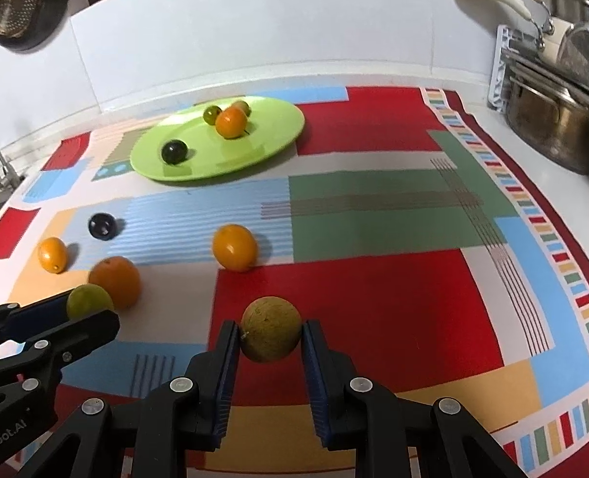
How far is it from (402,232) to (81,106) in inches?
22.18

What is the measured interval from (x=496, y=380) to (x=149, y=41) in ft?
1.88

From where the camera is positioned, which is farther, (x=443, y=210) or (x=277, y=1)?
(x=277, y=1)

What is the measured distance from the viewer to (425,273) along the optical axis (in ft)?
0.65

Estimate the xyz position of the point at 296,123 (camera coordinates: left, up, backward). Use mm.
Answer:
(-4, 136, -334)

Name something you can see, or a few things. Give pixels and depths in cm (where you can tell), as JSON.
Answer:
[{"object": "pale counter", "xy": [577, 200]}, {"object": "dull yellow fruit", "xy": [271, 327], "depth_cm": 10.6}]

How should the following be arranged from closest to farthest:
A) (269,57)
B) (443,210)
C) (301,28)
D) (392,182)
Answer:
(443,210)
(392,182)
(301,28)
(269,57)

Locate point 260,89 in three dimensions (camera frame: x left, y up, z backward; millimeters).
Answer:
(49, 234, -424)

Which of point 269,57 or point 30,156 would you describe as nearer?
point 269,57

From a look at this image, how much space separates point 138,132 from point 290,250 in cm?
36.3

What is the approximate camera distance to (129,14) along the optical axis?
31.2cm

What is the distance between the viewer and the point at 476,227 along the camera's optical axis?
0.745 ft

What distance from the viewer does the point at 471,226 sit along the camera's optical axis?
0.749 ft

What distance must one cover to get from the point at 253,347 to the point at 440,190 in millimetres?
238

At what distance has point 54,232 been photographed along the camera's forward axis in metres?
0.26

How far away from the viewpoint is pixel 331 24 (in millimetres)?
366

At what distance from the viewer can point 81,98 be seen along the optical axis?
398 millimetres

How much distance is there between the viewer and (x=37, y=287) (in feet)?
0.68
